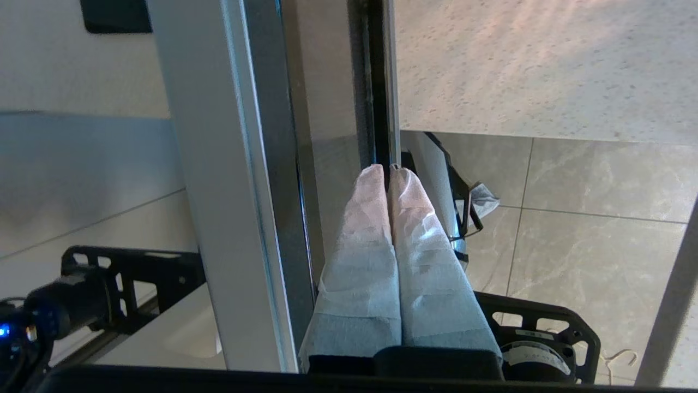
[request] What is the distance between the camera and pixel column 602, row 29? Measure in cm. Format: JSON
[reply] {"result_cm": 28.8}
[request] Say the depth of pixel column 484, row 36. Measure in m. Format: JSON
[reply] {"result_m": 0.306}
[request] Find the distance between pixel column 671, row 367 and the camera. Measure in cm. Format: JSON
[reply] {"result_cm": 36.9}
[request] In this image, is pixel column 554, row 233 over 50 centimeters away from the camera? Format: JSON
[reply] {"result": true}
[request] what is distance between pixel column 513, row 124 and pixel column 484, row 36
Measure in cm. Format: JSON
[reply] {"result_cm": 8.5}
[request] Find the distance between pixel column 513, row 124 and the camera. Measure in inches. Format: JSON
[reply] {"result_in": 13.1}
